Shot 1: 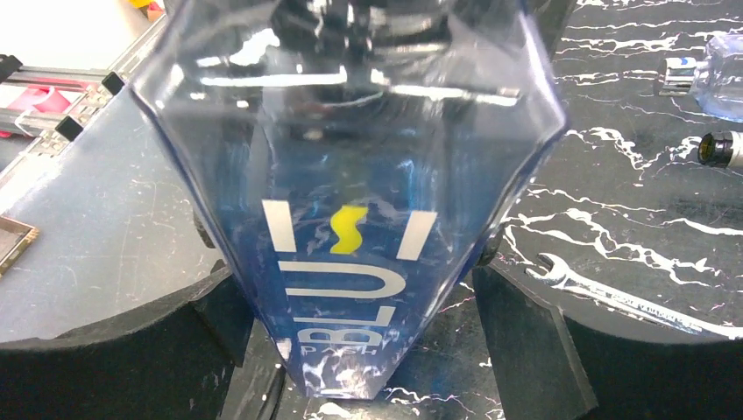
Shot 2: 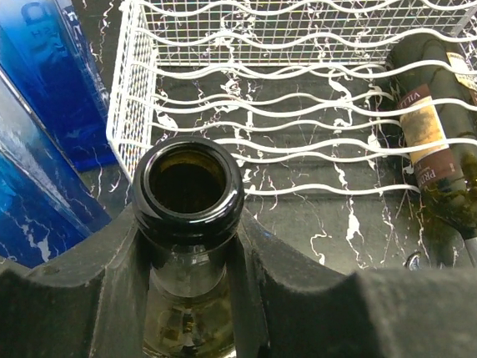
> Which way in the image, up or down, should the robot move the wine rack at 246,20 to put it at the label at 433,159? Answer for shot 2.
Down
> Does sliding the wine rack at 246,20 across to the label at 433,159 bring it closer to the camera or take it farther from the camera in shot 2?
Closer
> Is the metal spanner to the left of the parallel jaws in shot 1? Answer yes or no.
No
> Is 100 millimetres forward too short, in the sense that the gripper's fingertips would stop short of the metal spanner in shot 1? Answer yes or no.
No
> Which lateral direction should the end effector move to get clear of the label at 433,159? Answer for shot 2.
Left
